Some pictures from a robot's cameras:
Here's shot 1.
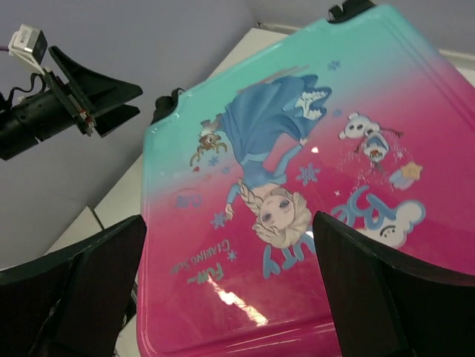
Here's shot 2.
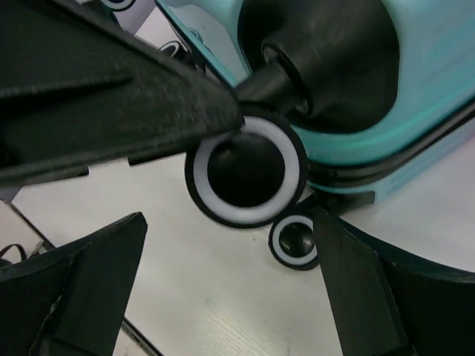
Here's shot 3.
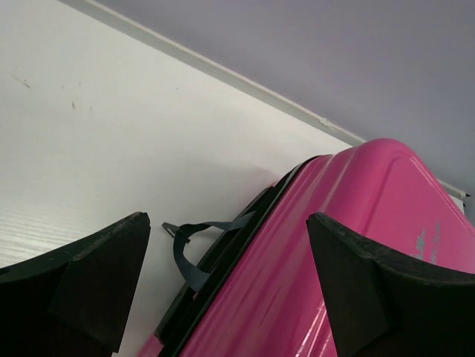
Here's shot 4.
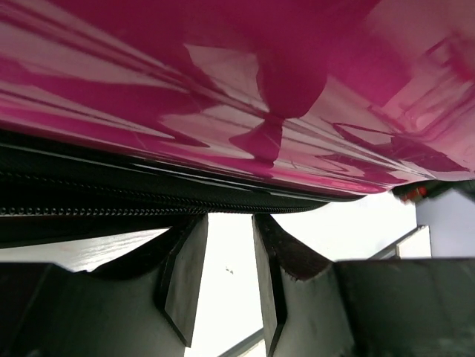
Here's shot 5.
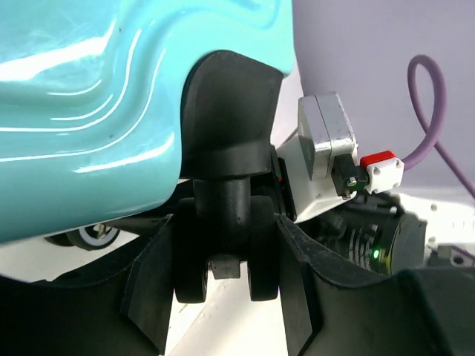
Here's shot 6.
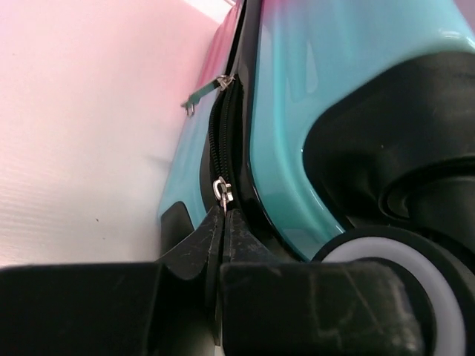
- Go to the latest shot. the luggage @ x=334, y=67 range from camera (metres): 0.143
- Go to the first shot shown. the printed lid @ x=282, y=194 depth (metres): 0.278
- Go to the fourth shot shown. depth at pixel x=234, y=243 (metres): 0.278
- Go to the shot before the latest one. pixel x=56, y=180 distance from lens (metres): 0.076
